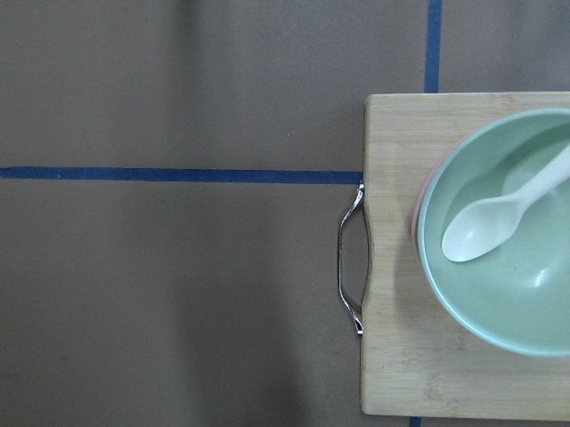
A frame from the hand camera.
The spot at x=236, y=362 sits 33 centimeters from the camera.
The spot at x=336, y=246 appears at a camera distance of 32 centimeters.
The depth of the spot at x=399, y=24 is 30 centimeters.
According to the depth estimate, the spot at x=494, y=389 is 31 centimeters from the camera.
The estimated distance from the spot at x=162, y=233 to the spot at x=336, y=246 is 14 centimeters.
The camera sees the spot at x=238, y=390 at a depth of 33 centimeters.
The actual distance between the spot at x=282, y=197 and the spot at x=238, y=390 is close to 16 centimeters.
